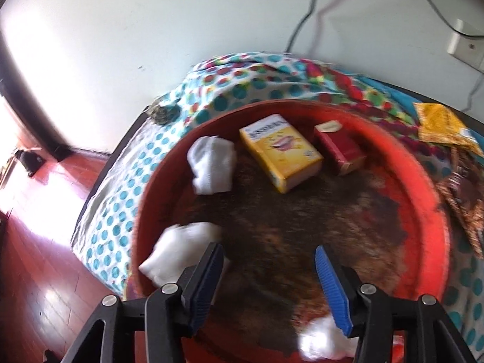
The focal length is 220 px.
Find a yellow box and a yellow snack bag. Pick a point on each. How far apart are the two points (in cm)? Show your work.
Yellow box: at (286, 156), depth ≈ 22.6 cm
Yellow snack bag: at (441, 126), depth ≈ 24.8 cm
Gap across the image ≈ 25.8 cm
Depth gap = 24.8 − 22.6 = 2.2 cm
Straight-line distance = √(gap across the image² + depth gap²) = √(25.8² + 2.2²) = 25.9 cm
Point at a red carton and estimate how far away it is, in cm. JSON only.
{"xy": [333, 137], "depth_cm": 24.0}
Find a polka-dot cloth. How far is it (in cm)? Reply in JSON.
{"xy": [220, 86], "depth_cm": 30.5}
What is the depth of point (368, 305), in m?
0.064
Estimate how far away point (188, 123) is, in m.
0.300
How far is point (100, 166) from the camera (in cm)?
106.2
